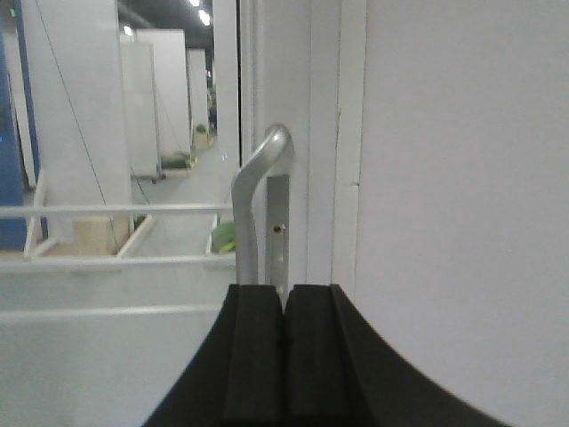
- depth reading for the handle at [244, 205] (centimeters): 44.4
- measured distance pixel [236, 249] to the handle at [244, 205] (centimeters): 6.4
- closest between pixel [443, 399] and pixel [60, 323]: pixel [443, 399]
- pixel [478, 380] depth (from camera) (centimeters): 60.8
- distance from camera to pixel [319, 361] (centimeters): 8.7
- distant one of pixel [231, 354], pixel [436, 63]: pixel [436, 63]
